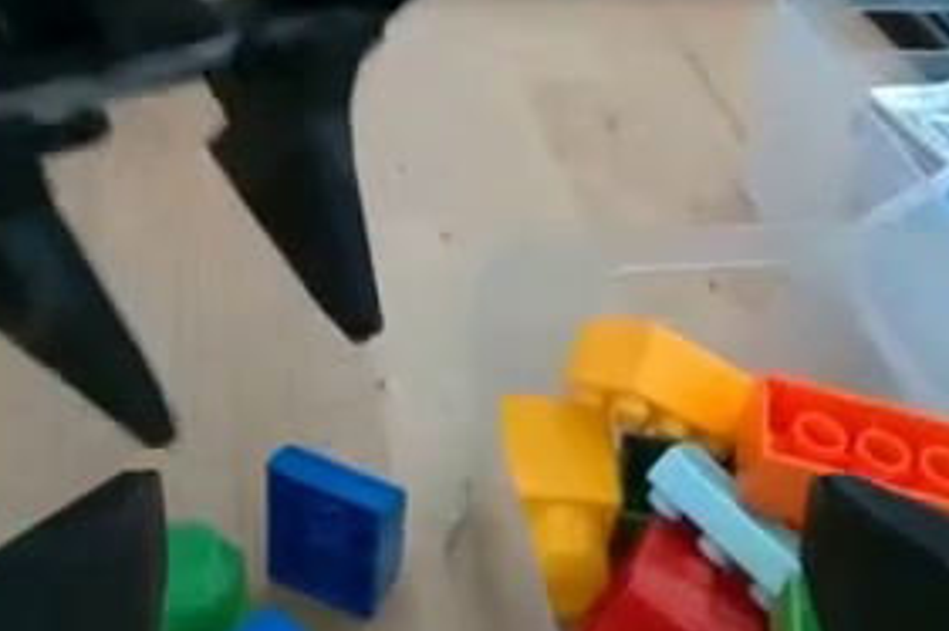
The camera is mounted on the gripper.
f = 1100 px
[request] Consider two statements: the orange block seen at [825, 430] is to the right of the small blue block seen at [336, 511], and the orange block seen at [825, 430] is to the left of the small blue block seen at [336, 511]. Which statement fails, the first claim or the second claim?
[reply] the second claim
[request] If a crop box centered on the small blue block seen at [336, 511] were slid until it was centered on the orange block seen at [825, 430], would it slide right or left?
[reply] right
